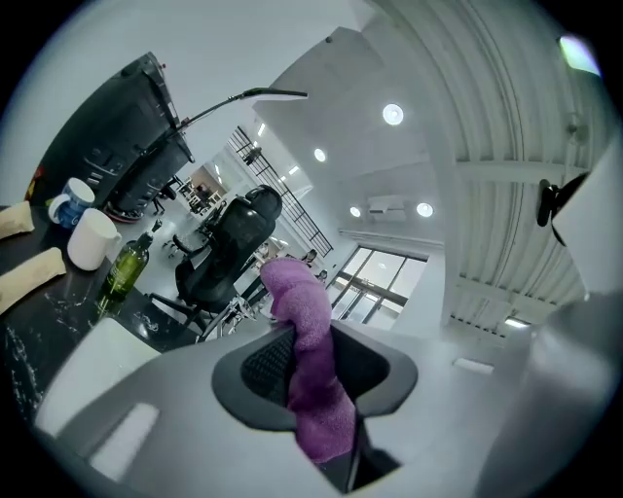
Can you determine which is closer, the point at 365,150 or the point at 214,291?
the point at 214,291

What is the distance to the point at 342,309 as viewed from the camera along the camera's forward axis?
17.115 ft

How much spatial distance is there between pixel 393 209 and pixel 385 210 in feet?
1.234

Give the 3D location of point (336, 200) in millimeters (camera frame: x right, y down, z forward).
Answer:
(1184, -2212, 6578)

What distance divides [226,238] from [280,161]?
19.704 ft

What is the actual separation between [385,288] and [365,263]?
5.130ft

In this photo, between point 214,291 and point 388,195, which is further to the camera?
point 388,195

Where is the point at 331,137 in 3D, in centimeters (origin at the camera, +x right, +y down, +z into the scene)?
(71.1, -383.3, 433.3)

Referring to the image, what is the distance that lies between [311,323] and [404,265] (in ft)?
19.246

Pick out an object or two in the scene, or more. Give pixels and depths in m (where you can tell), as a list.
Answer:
- green bottle (126, 268)
- cloth (300, 303): 0.099 m

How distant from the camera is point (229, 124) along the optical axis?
2.196m

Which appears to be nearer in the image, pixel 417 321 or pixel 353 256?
pixel 417 321

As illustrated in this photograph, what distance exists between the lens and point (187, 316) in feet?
2.701

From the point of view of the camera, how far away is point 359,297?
5.157 meters

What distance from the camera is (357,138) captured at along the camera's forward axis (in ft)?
12.622

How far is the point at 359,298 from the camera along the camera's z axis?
5.127 metres

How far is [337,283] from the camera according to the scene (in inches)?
246.16

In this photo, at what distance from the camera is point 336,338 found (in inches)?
3.58
